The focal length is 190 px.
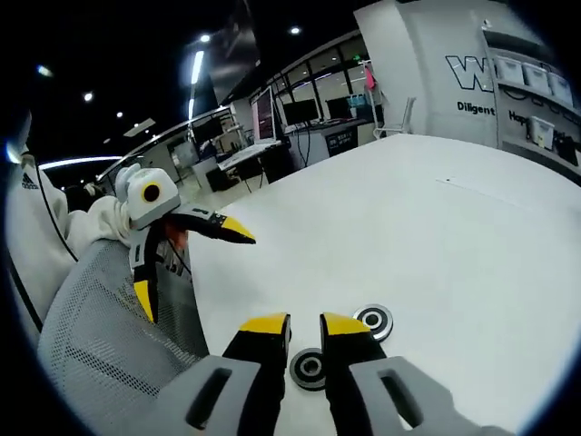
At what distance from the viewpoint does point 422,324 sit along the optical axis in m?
0.150

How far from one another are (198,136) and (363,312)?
3.906 m

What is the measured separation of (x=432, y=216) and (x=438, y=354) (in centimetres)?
24.4

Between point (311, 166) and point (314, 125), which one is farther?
point (314, 125)

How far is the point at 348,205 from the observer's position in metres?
0.394

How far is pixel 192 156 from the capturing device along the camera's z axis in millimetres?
4438

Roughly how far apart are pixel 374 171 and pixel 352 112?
2.325 metres

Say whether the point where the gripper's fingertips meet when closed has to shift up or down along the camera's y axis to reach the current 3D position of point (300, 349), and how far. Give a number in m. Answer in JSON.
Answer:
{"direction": "down", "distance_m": 0.070}

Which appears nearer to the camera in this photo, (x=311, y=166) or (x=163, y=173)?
(x=163, y=173)

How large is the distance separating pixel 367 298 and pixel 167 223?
0.955 ft

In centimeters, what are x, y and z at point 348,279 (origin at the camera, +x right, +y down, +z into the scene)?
(6.4, 7.2, 23.7)

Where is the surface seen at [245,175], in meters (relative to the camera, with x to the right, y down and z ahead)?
(-1.043, -0.935, 3.588)

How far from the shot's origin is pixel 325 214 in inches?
15.20

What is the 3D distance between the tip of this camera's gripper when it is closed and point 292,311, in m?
0.102

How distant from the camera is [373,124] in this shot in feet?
7.088

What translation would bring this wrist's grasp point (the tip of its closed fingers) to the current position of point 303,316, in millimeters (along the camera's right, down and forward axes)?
(1, 47, 81)

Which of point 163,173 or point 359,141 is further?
point 359,141

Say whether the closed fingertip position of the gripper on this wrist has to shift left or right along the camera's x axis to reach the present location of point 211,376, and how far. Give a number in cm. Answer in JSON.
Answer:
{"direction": "left", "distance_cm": 3.4}

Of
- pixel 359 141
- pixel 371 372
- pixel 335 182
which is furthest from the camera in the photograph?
pixel 359 141

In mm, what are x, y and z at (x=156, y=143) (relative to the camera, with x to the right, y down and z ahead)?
(-4072, -2304, 4036)

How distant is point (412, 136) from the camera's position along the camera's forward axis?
83.0 centimetres

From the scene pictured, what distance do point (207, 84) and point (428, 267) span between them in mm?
4953

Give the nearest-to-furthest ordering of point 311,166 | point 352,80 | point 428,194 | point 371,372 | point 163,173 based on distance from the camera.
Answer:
1. point 371,372
2. point 163,173
3. point 428,194
4. point 311,166
5. point 352,80

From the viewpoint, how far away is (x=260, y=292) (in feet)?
0.843

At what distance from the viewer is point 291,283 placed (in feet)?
0.838

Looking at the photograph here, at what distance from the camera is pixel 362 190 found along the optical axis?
436 mm

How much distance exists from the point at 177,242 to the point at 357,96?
2780 mm
